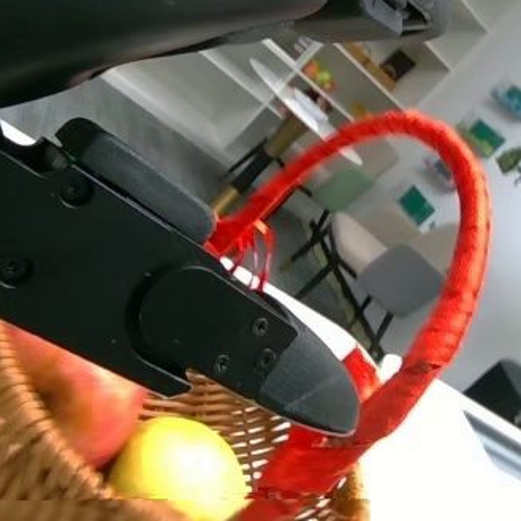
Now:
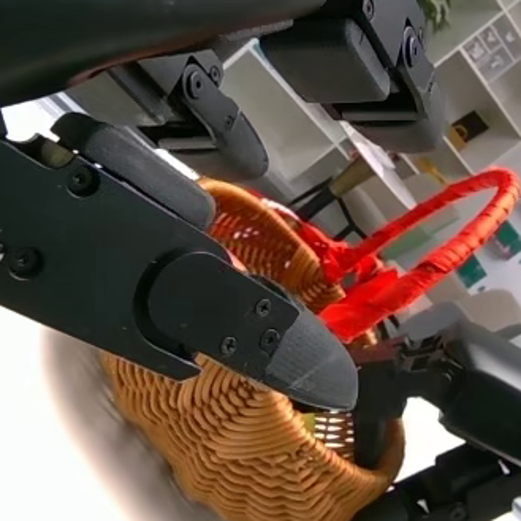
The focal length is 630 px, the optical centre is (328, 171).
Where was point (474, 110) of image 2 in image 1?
[399, 48]
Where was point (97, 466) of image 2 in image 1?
out of view
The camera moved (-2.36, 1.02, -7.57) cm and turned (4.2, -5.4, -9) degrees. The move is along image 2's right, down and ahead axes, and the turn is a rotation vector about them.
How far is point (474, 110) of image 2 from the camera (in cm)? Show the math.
Match in image 1: (399, 48)
Lens distortion: small
Corrected for the turn = (399, 48) rotated by (-4.2, 5.4, 9) degrees = (474, 111)
Disparity in y = 111 − 110 = 1 px, too small to triangulate
Depth ≈ 421.8 cm
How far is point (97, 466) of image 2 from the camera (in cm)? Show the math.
Match in image 1: out of view, so can't triangulate
Depth ≈ 26.6 cm
